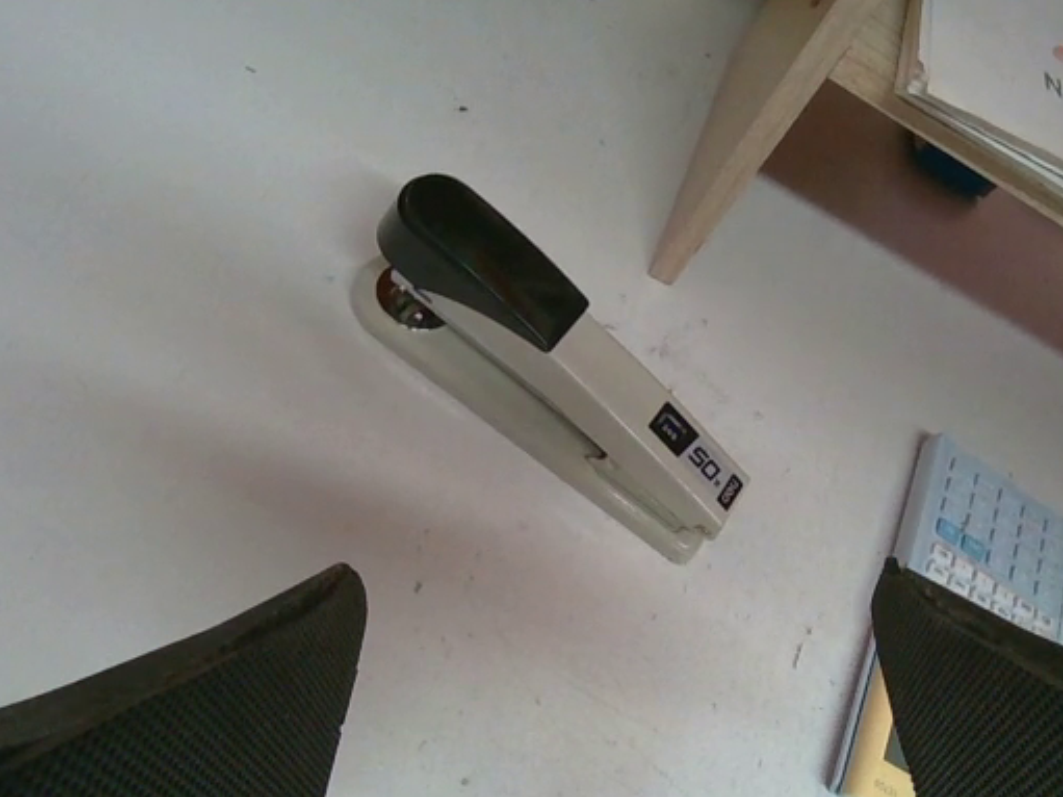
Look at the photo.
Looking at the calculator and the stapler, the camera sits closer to the stapler.
